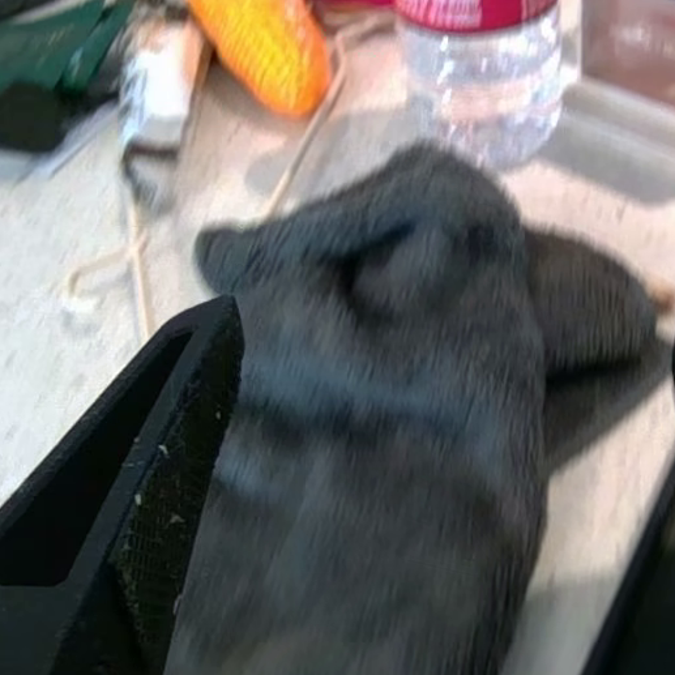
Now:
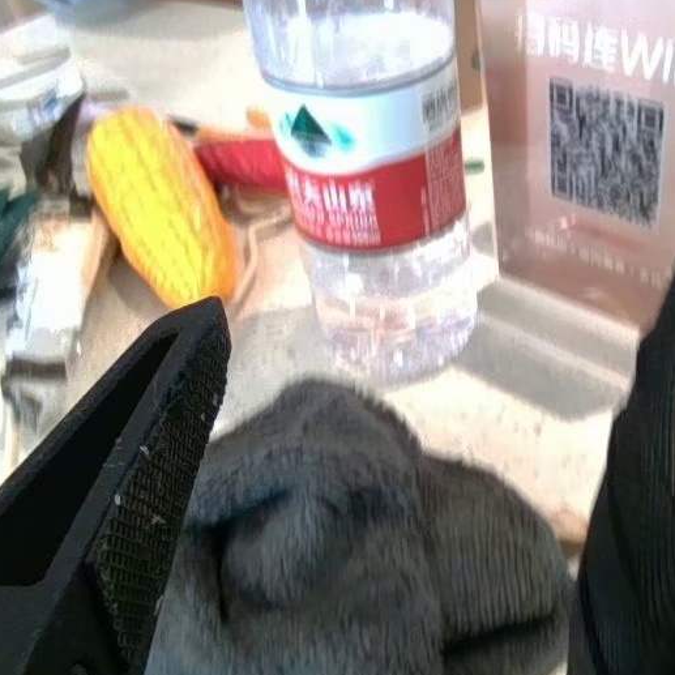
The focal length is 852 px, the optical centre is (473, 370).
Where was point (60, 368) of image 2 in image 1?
[172, 153]
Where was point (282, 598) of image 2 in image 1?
[409, 316]
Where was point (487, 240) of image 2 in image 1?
[572, 46]
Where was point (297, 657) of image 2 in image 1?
[423, 362]
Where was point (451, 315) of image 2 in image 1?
[537, 109]
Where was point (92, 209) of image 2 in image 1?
[186, 16]
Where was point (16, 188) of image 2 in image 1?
out of view
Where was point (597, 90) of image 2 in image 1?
out of view
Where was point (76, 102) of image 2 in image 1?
out of view
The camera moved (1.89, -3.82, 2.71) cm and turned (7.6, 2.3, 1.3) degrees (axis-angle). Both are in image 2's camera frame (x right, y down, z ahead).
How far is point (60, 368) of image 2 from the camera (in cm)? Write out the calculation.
In image 1: (172, 153)
Lens distortion: small
Corrected for the turn = (172, 153) rotated by (-7.6, -2.3, -1.3) degrees = (137, 275)
Shift in y = 275 − 368 = -93 px
Pixels from centre = 275 − 370 = -95 px
Depth = (focal length × move down − pixels from centre × move ahead) ÷ shift = (852 × (-3.82) − (-95) × 2.71) ÷ (-93) = (-3254.64 − (-257.45)) ÷ (-93) = -2997.19 ÷ (-93) = 32.2 cm
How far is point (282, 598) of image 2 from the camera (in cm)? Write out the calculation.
In image 1: (409, 316)
Lens distortion: small
Corrected for the turn = (409, 316) rotated by (-7.6, -2.3, -1.3) degrees = (374, 431)
Shift in y = 431 − 598 = -167 px
Pixels from centre = 431 − 370 = 61 px
Depth = (focal length × move down − pixels from centre × move ahead) ÷ shift = (852 × (-3.82) − 61 × 2.71) ÷ (-167) = (-3254.64 − 165.31) ÷ (-167) = -3419.95 ÷ (-167) = 20.5 cm
